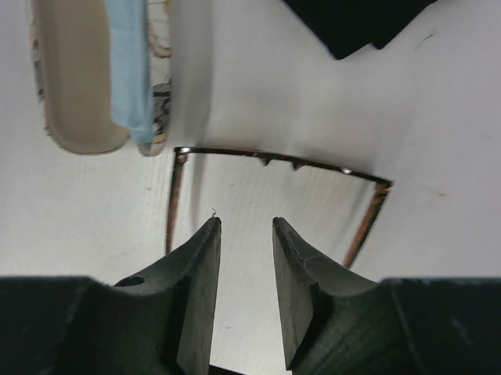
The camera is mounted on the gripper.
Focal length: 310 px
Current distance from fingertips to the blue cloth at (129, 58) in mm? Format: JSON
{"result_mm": 137}
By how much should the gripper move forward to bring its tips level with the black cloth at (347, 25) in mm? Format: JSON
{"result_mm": 122}
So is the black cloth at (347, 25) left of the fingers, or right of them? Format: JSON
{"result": "right"}
